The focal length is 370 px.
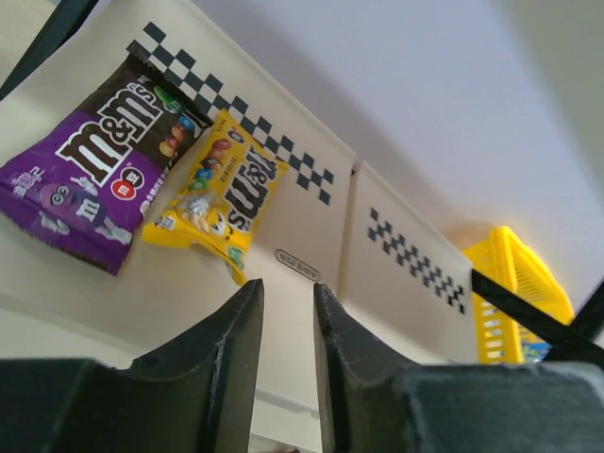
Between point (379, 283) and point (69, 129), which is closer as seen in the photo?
point (69, 129)

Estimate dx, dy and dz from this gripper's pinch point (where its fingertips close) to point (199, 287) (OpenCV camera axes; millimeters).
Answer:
(-52, 8, 57)

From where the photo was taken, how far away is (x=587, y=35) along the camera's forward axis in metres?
0.388

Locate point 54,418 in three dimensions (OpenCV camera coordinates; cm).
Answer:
(-2.2, 1.6, 3.1)

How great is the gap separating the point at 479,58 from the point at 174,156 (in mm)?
378

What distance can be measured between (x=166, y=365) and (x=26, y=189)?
0.127m

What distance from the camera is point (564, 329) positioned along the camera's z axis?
1.201ft

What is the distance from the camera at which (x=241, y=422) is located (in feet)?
0.327

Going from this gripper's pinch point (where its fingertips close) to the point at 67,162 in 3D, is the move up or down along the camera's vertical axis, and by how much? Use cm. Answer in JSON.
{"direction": "up", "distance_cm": 5.4}

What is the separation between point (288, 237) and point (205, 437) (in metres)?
0.208

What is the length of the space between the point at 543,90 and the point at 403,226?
24.4cm

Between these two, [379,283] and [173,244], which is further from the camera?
[379,283]

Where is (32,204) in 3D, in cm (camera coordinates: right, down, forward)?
(-11.3, -1.0, 15.0)

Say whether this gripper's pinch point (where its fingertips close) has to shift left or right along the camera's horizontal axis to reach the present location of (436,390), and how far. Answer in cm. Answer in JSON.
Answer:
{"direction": "right", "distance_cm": 2.0}

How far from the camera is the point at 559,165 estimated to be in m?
0.508

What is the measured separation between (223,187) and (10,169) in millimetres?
94

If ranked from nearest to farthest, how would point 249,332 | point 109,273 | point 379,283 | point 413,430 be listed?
point 413,430 < point 249,332 < point 109,273 < point 379,283

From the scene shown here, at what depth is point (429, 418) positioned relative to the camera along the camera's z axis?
31 mm

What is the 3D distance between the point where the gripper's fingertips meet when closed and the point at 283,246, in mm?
116

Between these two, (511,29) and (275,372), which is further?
(511,29)

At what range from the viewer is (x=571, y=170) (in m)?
0.510

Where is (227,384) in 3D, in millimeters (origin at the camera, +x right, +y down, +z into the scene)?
(-18, 35, 82)

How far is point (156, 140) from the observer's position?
201mm

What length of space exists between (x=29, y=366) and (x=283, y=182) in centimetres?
25.9

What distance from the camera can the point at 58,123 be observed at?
181 millimetres

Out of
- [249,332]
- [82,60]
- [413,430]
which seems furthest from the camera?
[82,60]

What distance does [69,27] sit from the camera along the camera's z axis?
232mm
